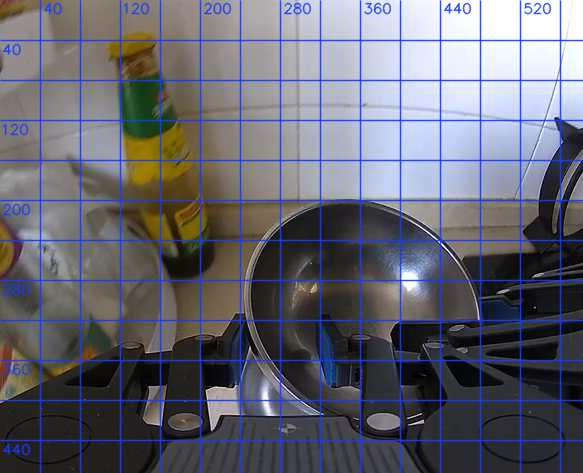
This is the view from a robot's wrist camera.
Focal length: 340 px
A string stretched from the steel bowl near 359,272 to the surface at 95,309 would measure 225 mm.
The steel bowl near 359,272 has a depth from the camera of 169 mm.
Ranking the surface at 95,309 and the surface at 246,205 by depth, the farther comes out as the surface at 246,205.
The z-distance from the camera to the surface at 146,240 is 333 mm.
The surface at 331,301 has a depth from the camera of 162 mm.
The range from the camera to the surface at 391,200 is 413 mm.
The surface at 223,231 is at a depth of 418 mm.
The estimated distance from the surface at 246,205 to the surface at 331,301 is 267 mm.
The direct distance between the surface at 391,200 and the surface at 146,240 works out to 297 mm.
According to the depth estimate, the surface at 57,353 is 174 mm from the camera.
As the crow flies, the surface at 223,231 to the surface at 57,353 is 268 mm.
